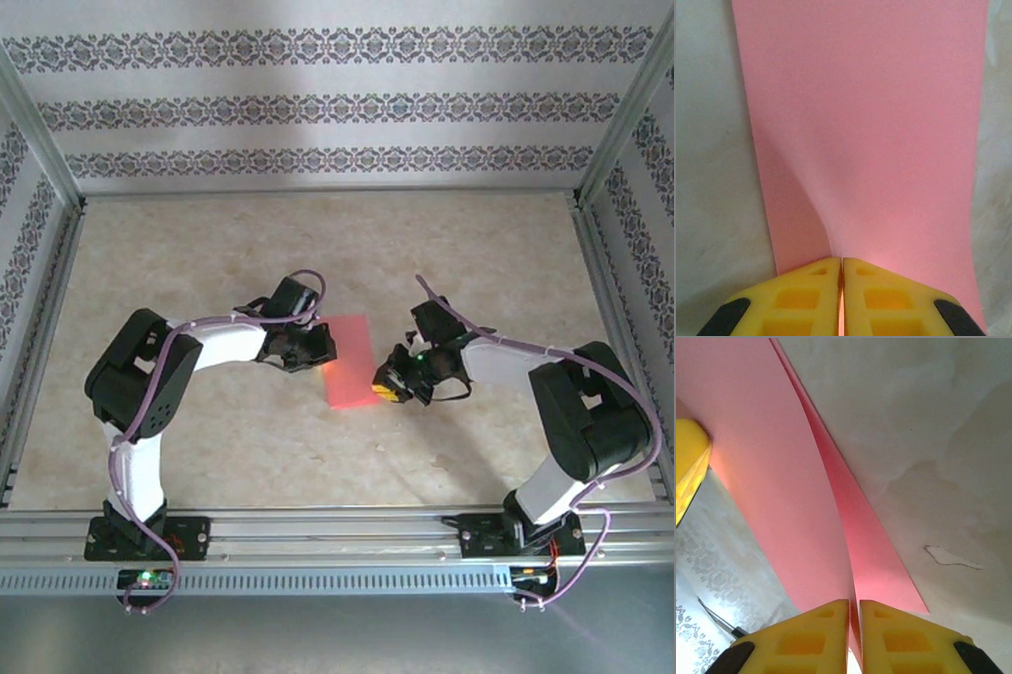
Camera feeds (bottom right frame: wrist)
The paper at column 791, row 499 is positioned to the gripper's left.
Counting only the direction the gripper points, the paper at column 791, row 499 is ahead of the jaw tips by 40 millimetres.
